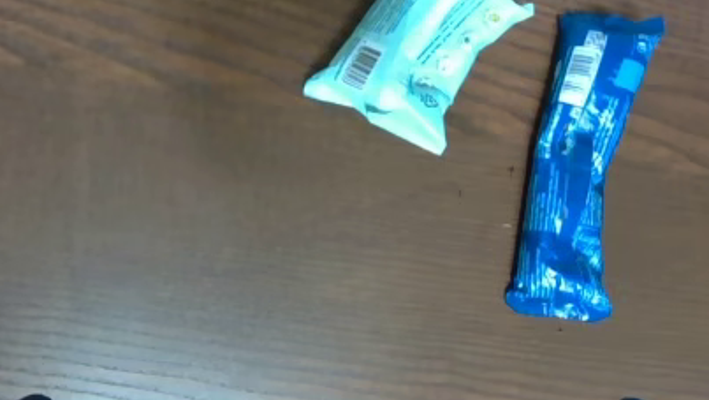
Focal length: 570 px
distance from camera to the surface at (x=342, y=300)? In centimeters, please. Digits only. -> 34
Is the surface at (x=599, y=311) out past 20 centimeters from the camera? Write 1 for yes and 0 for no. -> 1
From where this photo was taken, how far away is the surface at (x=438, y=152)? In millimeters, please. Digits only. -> 328
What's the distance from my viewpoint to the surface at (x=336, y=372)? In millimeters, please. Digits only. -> 332
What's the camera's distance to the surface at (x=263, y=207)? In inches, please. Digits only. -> 13
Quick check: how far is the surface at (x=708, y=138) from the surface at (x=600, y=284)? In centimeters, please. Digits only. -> 15
